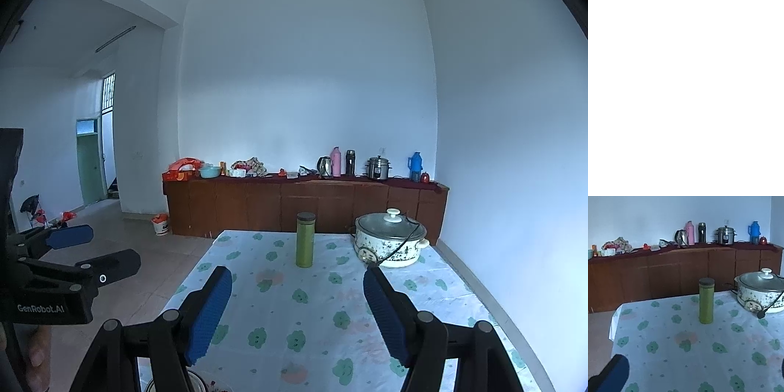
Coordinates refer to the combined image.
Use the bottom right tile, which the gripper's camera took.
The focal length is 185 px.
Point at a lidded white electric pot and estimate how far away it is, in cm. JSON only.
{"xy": [764, 291], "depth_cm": 79.8}
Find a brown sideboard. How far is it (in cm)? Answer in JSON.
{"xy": [661, 275], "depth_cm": 243.6}
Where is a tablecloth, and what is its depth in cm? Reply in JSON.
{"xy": [710, 368], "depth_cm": 56.1}
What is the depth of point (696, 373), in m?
0.543
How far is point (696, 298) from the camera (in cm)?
100.3
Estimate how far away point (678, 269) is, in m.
2.455
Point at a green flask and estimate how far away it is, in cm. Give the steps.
Pixel: (705, 300)
Edges: (706, 277), (706, 324)
Apparent size = 324 - 277 = 47 px
Physical size ~ 19.7 cm
Depth = focal length * physical size / apparent size = 185 * 19.7 / 47 = 77.5 cm
